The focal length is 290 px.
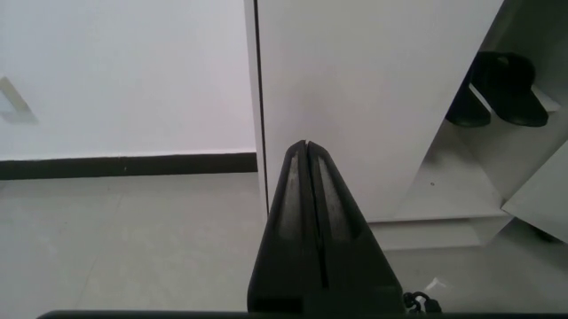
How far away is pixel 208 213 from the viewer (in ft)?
2.305

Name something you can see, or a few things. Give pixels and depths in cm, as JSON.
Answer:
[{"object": "grey floor", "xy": [133, 239], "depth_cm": 65.9}, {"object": "black slippers", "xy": [501, 84], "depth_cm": 46.6}]

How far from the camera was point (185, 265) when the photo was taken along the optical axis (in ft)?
2.029

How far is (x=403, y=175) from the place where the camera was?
1.456ft

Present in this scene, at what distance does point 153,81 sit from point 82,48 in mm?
135

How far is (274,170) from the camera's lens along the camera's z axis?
1.342ft

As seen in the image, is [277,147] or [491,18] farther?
[277,147]

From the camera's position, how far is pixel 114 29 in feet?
1.741

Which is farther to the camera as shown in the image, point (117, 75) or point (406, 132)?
point (117, 75)

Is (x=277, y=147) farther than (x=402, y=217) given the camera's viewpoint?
No

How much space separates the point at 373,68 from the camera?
31.3 centimetres

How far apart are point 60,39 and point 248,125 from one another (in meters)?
0.389

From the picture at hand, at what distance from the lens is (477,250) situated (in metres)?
0.646

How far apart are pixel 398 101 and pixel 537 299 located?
0.551 meters

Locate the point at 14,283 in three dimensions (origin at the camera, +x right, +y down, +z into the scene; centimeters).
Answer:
(-54.8, 25.1, 59.6)

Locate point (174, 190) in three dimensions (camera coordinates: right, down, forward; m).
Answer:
(-0.277, 0.074, 0.747)

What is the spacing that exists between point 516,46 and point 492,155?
20.8cm

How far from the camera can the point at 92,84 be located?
60.3 centimetres
